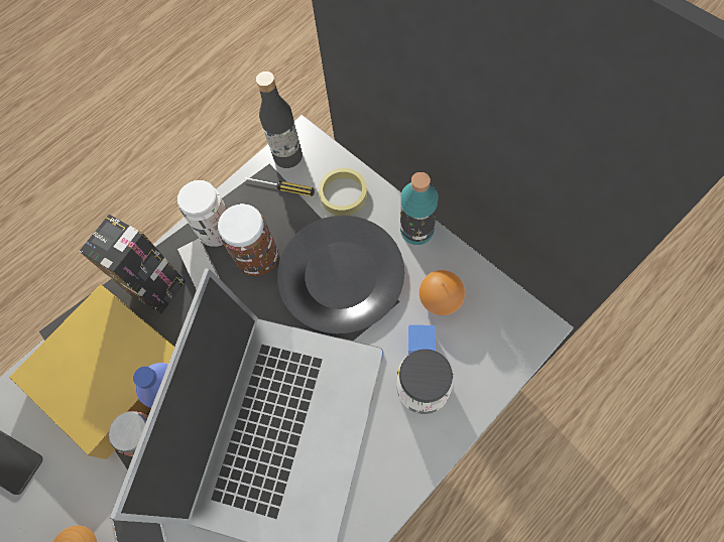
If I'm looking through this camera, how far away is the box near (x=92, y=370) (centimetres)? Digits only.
99.3
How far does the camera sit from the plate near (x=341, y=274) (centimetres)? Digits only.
110.3
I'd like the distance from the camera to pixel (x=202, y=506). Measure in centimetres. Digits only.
95.5
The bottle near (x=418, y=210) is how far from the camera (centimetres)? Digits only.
100.3
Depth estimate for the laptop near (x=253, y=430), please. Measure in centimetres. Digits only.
99.5
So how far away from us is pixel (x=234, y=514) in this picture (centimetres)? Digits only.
94.8
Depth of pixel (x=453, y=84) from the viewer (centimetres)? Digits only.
93.4
